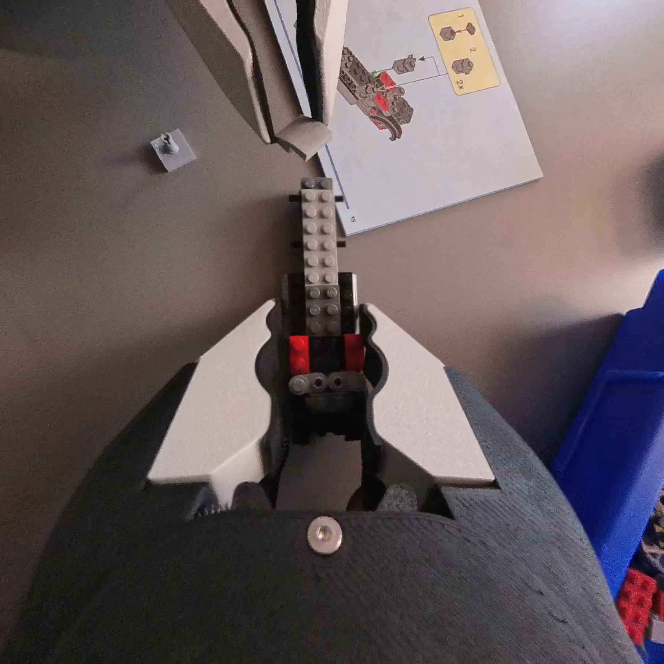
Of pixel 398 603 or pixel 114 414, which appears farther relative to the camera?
pixel 114 414

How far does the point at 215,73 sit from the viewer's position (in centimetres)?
9.7

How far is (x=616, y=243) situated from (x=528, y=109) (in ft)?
0.319

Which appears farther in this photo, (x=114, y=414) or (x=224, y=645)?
(x=114, y=414)

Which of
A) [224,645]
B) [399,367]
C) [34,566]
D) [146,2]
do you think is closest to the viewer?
[224,645]

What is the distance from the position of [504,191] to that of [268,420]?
0.187 m

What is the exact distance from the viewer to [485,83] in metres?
0.179

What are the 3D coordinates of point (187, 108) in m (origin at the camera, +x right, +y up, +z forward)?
(-0.077, 0.119, 0.155)

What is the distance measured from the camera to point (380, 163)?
0.166m

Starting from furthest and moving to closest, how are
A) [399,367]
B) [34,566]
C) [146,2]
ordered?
[146,2] > [34,566] > [399,367]

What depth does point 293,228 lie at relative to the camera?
0.158m

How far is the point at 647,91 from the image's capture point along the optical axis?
0.636 feet

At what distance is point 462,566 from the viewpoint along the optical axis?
4.8 centimetres

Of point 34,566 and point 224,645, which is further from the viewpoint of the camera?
point 34,566

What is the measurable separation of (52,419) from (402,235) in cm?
19.7

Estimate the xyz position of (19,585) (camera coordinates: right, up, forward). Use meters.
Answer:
(-0.139, -0.113, 0.128)

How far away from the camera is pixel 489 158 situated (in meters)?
0.175

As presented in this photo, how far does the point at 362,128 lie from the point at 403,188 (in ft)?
0.134

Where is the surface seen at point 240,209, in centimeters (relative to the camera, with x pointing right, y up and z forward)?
(-4.9, 6.5, 15.5)

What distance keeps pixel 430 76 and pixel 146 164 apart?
16.7 cm

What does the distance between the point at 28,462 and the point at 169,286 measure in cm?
10.2

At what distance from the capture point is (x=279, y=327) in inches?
5.00

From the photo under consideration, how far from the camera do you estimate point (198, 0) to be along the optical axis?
82 mm
